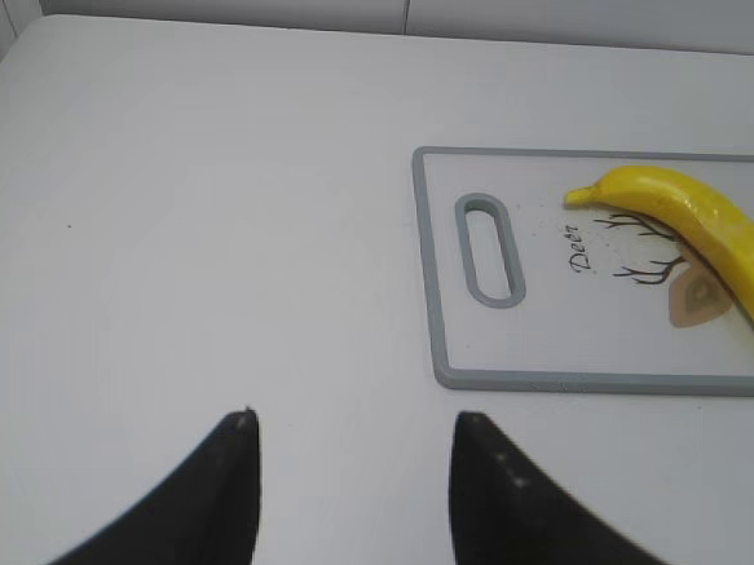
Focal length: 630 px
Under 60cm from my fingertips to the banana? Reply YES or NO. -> YES.
